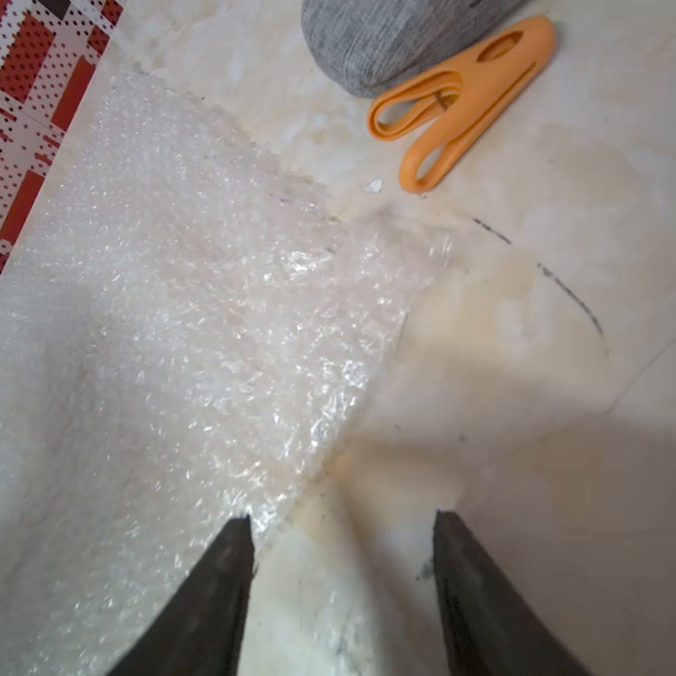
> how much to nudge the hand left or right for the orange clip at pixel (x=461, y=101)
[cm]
Close to 3.8 cm to the right.
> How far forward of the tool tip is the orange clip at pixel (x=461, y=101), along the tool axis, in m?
Roughly 0.074 m.
